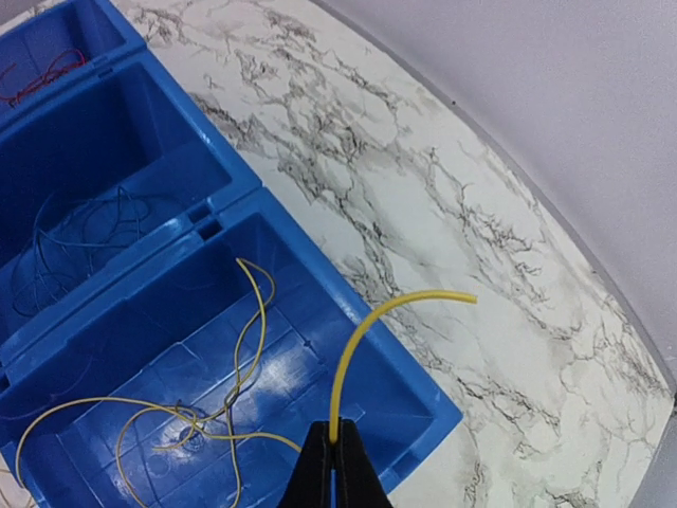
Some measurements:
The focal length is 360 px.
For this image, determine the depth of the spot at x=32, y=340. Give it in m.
~0.129 m
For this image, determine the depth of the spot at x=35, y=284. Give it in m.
~0.236 m
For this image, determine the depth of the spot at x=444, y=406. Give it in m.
~0.154 m
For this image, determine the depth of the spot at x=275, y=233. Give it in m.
~0.176 m
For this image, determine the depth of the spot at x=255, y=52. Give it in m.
~0.384 m
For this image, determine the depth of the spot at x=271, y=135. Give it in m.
~0.335 m
